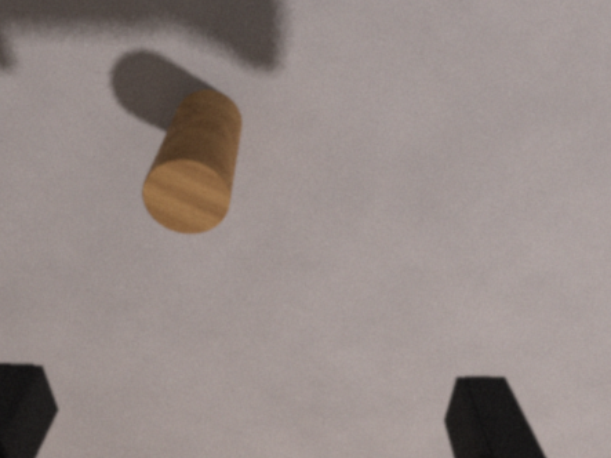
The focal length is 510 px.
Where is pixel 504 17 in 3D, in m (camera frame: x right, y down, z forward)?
(0.090, -0.096, 0.231)

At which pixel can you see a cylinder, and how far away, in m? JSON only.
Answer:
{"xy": [195, 164], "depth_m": 0.182}

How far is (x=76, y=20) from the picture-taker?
0.223m

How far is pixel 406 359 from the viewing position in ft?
1.172

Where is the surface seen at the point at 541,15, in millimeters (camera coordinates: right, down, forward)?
(107, -96, 232)

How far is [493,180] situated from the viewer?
27.9 cm

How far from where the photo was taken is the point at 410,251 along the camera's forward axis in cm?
30.4

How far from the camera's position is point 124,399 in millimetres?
370

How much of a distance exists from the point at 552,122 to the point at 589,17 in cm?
5.0

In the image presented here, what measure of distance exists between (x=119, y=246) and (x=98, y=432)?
0.610 feet

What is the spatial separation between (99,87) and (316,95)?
0.105m

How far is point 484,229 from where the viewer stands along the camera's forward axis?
0.297 m

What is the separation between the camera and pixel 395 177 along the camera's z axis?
27.5 cm

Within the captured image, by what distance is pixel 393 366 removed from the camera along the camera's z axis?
1.184ft
